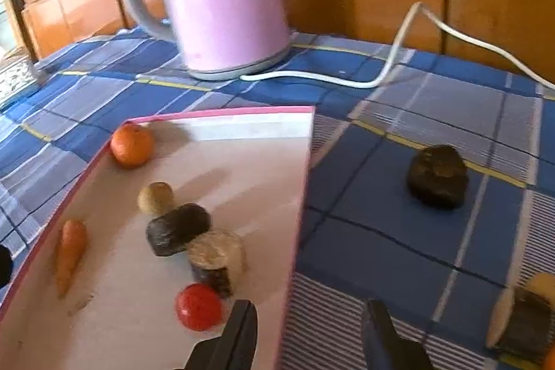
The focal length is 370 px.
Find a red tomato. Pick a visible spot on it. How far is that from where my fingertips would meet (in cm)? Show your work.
Where the fingertips would meet: at (310, 312), depth ~ 12.9 cm
Red tomato: at (198, 308), depth ~ 18.4 cm
Forward = object depth - fingertip depth = 18.4 - 12.9 = 5.5 cm
Right of the fingertips ~ -5.9 cm
Down from the fingertips ~ 1.5 cm
Total distance = sqrt(forward**2 + right**2 + down**2) = sqrt(5.5**2 + (-5.9)**2 + 1.5**2) = 8.2 cm
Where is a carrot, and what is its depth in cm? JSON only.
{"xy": [72, 243], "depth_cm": 23.0}
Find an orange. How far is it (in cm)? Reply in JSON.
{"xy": [131, 143], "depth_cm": 29.4}
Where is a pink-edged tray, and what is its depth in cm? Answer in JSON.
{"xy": [101, 341], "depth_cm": 19.2}
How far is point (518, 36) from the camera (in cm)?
38.2
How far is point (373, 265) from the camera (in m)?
0.23
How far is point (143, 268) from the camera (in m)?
0.23
